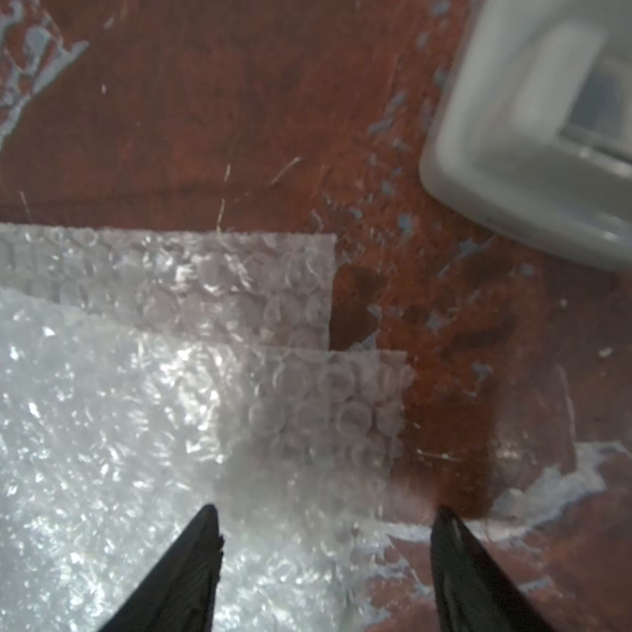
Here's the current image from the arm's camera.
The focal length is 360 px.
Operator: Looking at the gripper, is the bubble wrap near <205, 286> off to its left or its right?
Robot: Left
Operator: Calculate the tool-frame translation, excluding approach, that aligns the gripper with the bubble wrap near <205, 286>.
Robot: Left 33 millimeters, then up 51 millimeters
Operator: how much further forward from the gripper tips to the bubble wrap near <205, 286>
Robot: 29 millimeters
